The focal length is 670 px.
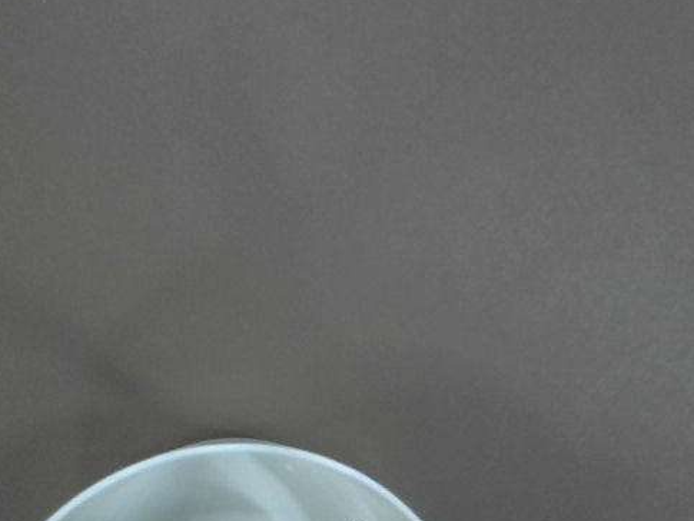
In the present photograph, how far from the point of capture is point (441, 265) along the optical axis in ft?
0.667

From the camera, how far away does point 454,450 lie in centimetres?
20.5

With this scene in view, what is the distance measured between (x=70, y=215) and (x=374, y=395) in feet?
0.336

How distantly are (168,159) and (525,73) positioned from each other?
4.33 inches

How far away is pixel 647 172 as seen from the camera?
215 millimetres

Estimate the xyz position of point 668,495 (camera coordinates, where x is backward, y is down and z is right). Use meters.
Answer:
(-0.219, 0.076, 0.104)

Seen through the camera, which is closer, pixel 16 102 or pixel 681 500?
pixel 16 102

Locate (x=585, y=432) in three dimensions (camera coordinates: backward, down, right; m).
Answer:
(-0.213, 0.055, 0.075)

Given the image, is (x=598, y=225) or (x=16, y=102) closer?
(x=16, y=102)

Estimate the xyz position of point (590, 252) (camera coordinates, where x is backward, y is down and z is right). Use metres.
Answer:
(-0.212, -0.002, 0.076)

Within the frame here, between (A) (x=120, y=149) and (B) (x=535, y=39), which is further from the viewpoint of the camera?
(B) (x=535, y=39)

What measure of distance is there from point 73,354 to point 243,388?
0.162 ft

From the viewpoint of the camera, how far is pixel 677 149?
0.216 metres

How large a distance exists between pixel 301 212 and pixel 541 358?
0.287ft

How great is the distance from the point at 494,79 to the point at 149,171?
0.106 m

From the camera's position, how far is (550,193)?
0.209 metres

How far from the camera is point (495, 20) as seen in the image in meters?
0.204

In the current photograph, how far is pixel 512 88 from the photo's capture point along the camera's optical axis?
0.206 meters

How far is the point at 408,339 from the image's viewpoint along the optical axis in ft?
0.663

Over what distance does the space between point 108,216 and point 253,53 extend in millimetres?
63

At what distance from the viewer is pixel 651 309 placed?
21.6 centimetres
